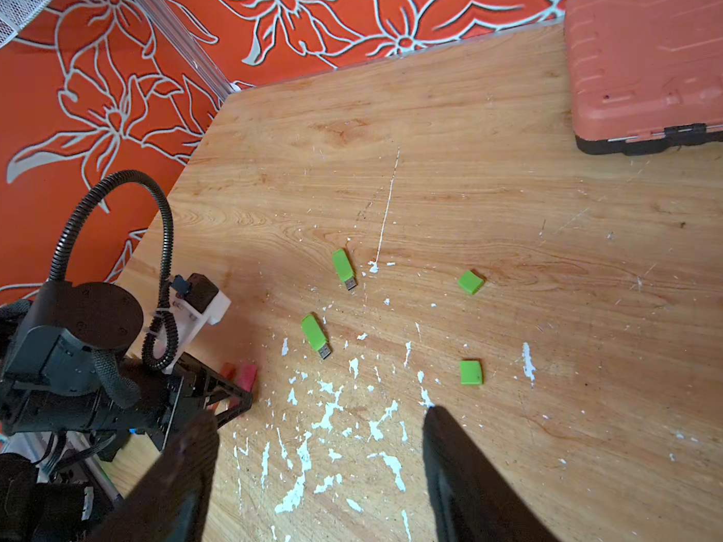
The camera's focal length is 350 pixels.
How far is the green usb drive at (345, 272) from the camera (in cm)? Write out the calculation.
Actual size: about 5.1 cm
Endpoints: (336, 251), (352, 288)
Size in the image = sqrt((352 - 336)^2 + (288 - 251)^2) = 40 px
Depth = focal length * actual size / size in the image = 350 * 5.1 / 40 = 44.6 cm
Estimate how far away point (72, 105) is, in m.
0.67
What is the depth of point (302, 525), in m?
0.31
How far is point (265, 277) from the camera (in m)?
0.50
